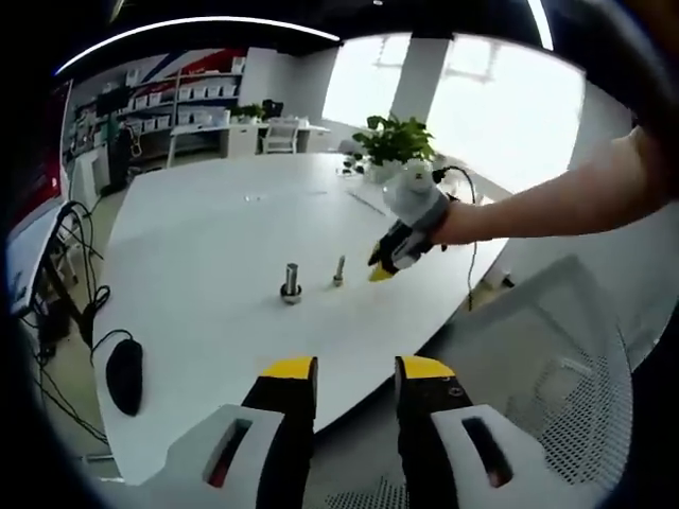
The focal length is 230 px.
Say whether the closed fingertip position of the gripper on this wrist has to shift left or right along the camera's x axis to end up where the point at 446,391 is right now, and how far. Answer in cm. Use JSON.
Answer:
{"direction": "right", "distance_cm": 3.9}

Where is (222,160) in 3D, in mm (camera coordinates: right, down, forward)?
(-630, -469, 883)

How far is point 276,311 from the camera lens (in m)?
0.339

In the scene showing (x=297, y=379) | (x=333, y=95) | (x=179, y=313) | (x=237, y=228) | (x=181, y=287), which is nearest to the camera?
(x=297, y=379)

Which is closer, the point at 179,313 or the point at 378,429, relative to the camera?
the point at 378,429

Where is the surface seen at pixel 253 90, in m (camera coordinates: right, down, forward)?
(-2.242, -3.767, 3.661)

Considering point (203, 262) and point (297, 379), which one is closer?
point (297, 379)

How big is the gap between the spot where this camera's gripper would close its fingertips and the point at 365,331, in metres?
0.236

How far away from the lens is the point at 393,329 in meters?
0.365

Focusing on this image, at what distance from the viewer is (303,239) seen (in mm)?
515

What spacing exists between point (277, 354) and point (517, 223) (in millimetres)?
373

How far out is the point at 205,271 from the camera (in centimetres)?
35.8

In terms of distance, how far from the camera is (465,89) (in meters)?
1.920

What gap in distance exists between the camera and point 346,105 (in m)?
3.380

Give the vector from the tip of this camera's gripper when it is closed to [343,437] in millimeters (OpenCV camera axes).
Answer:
(-9, 169, 85)

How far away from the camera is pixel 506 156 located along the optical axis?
1909 millimetres

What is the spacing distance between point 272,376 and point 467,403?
8.0 cm

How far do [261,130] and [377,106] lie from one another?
182.6 centimetres

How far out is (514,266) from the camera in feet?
6.658

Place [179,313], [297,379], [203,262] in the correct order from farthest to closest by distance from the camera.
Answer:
[203,262]
[179,313]
[297,379]

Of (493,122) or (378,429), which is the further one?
(493,122)

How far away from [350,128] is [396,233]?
150.64 inches

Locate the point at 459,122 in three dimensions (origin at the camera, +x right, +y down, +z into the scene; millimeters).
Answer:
(1315, -1652, 2157)

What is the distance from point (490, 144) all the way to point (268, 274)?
2.725 meters

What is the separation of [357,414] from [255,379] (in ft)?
0.457

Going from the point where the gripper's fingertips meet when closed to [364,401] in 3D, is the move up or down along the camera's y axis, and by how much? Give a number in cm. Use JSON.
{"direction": "down", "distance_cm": 14.1}

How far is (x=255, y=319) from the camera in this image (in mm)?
315
